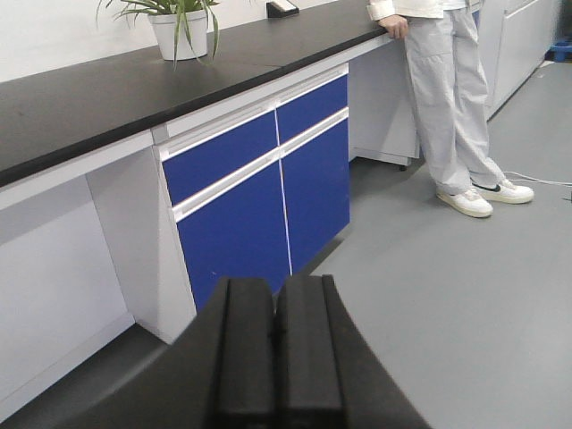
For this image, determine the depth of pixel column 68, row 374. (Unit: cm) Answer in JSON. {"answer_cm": 130.2}
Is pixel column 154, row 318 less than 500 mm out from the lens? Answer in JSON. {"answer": false}
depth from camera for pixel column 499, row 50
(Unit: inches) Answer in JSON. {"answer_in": 102.5}
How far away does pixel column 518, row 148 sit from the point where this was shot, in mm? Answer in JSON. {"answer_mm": 2407}
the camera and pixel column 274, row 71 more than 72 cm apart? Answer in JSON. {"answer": true}
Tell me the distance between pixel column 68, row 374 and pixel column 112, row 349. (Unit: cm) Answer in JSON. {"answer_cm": 13.5}
